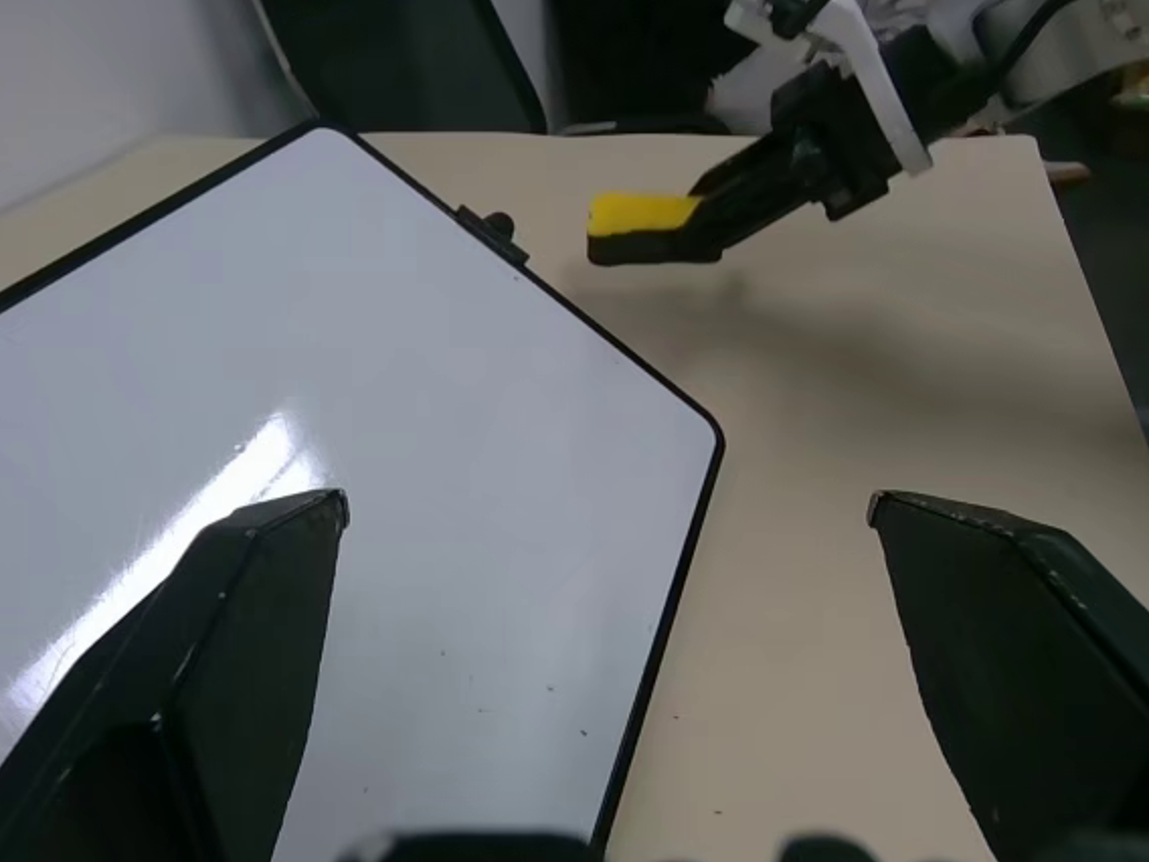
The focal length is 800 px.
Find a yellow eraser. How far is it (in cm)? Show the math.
Pixel: (620, 213)
Edge pixels: (591, 214), (690, 214)
Size in the image = 690 - 591 = 99 px
Physical size ~ 5.1 cm
Distance = focal length * physical size / size in the image = 800 * 5.1 / 99 = 41.2 cm
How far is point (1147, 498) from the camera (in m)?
0.281
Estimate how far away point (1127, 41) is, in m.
0.277
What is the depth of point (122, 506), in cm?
17.9
